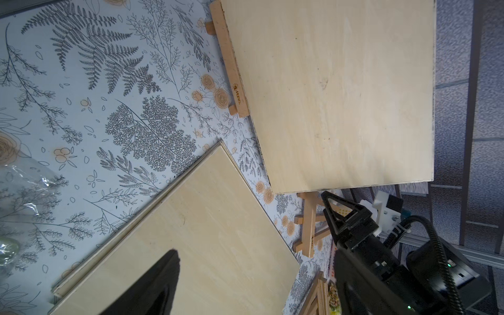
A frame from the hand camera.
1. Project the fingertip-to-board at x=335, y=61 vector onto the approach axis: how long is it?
Approx. 259 mm
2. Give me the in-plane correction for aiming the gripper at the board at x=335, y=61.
131 mm right; 87 mm up
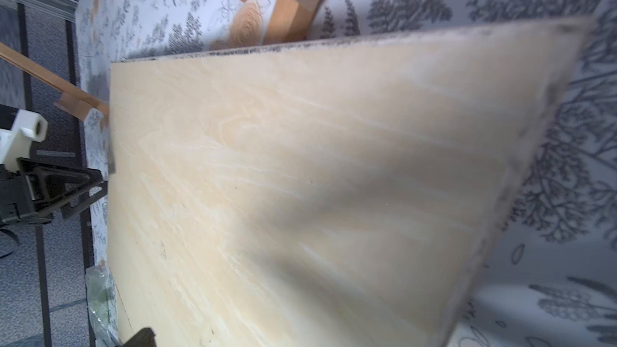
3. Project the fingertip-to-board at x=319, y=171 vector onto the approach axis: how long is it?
Approx. 24 mm
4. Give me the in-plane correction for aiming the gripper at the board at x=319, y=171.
16 mm right; 56 mm up
